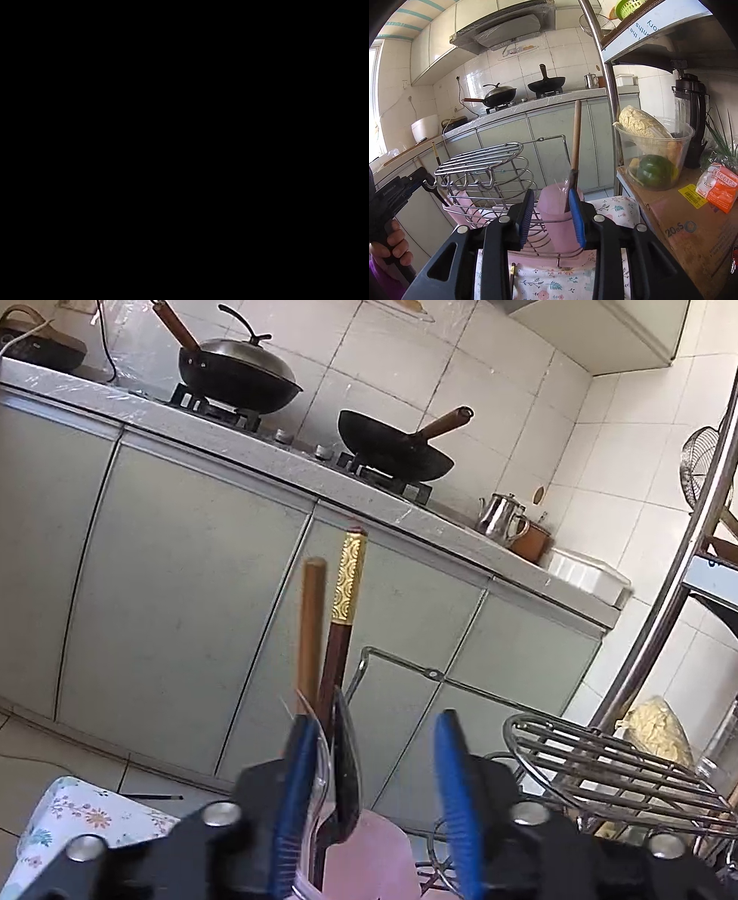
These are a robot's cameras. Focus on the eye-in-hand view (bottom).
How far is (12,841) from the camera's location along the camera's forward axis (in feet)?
1.89

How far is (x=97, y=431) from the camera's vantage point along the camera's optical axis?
701 mm

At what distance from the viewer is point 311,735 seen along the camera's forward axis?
4.16 inches

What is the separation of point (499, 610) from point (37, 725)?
1093 mm

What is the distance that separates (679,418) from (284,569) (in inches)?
43.45

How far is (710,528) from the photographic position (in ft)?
1.54

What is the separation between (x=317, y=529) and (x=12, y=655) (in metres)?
0.72

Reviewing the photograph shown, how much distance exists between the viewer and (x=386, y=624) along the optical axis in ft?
3.06

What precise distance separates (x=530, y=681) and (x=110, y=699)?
0.95 m

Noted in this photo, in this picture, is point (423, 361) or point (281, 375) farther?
point (423, 361)

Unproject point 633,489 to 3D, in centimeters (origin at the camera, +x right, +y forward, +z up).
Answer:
(73.3, 111.6, 30.9)

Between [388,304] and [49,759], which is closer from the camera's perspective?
[49,759]

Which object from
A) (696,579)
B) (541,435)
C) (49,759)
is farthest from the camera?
(541,435)

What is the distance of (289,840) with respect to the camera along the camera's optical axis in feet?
0.25

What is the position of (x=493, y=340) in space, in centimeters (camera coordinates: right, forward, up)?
(40.4, 132.5, 85.2)

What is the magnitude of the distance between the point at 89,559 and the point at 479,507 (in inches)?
46.16

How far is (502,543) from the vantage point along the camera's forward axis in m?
1.26

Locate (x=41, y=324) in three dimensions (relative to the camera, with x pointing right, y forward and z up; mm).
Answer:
(-737, 715, 623)

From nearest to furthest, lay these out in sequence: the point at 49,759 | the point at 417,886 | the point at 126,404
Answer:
the point at 417,886
the point at 126,404
the point at 49,759

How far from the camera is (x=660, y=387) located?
3.559 feet

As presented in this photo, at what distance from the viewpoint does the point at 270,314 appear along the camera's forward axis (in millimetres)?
1173

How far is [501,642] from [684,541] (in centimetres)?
55.1

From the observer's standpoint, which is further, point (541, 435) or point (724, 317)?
point (541, 435)
